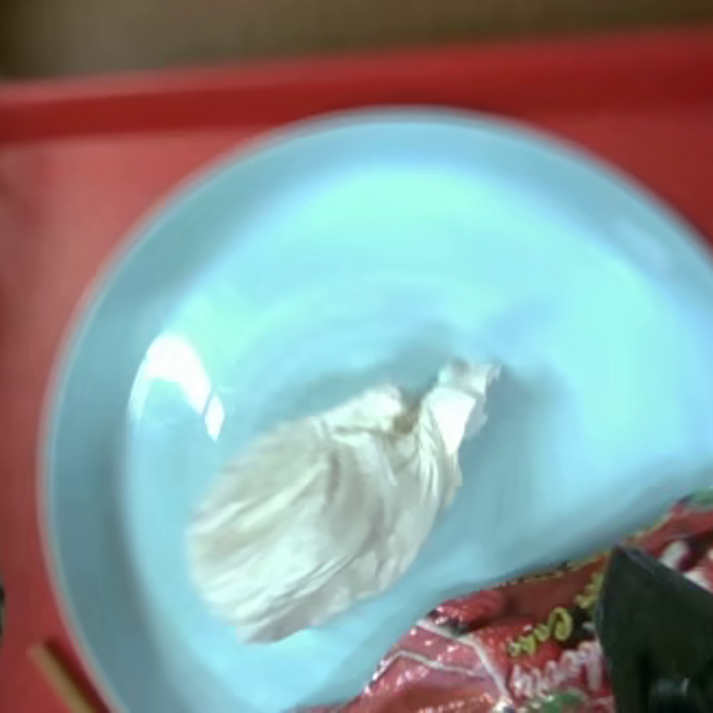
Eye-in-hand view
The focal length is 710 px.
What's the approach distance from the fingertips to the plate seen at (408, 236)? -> 10.5 cm
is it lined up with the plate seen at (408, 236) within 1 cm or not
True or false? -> False
